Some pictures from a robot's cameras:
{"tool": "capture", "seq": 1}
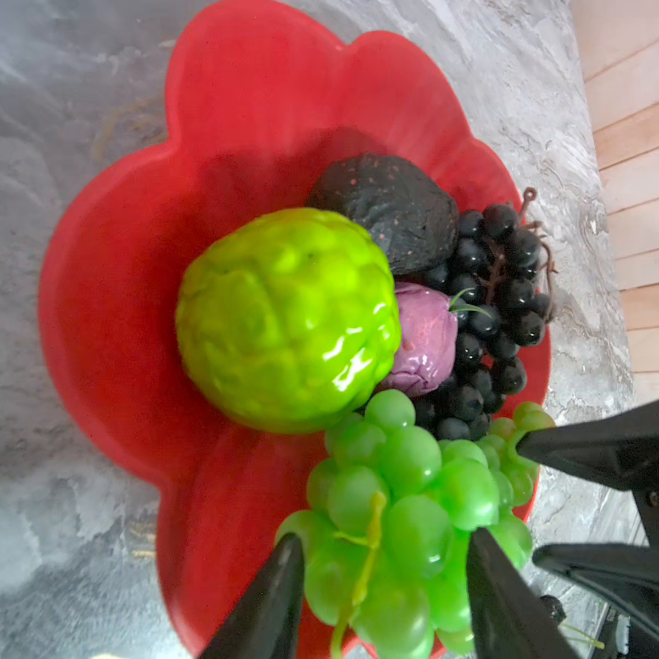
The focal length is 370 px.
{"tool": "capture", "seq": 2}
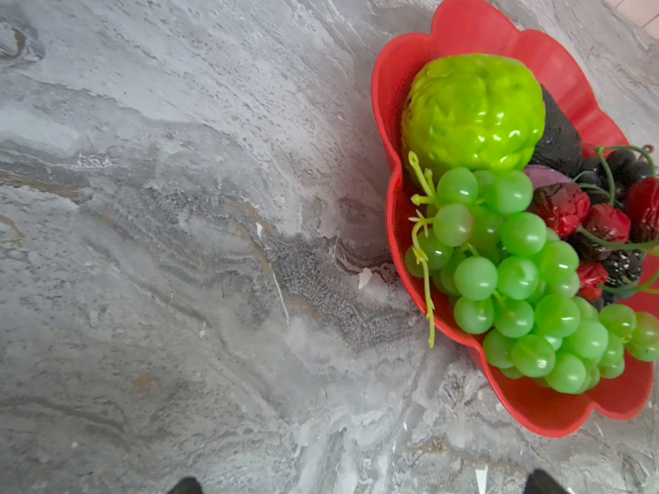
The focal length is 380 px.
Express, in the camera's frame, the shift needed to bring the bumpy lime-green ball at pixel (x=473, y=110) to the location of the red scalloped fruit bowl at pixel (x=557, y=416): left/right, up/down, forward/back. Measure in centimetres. right: 4.7 centimeters, then down: 14.2 centimeters, then forward: 1.2 centimeters
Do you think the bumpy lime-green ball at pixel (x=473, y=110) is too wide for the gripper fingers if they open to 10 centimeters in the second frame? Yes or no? no
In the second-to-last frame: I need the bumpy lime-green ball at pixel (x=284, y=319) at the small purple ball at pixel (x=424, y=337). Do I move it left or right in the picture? right
